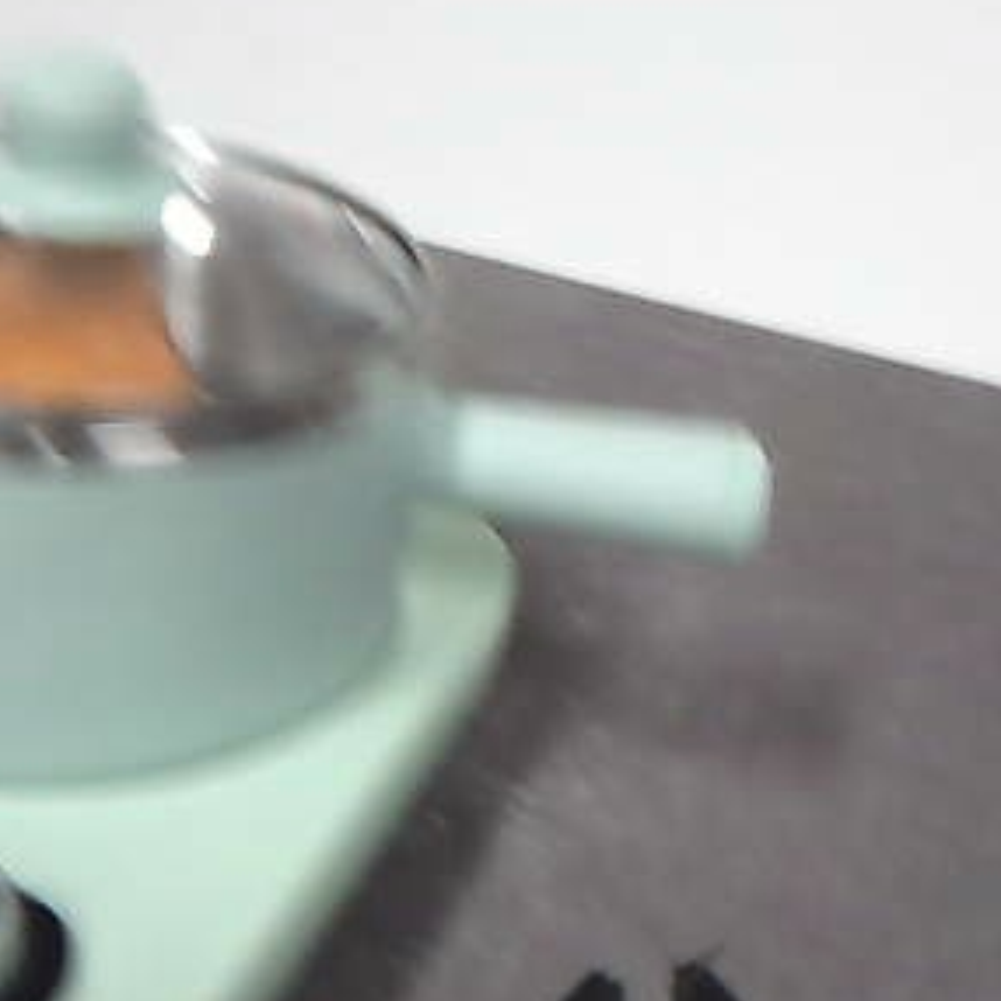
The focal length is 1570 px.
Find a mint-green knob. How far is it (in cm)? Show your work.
Location: (71, 169)
Edge pixels: (31, 236), (119, 60)
Apparent size = sqrt((119 - 31)^2 + (236 - 60)^2) = 197 px
Real size ≈ 3.9 cm
Depth = focal length * real size / apparent size = 1570 * 3.9 / 197 = 31.1 cm
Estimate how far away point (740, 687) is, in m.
0.505
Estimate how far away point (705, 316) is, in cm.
75.0
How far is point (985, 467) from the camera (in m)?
0.664
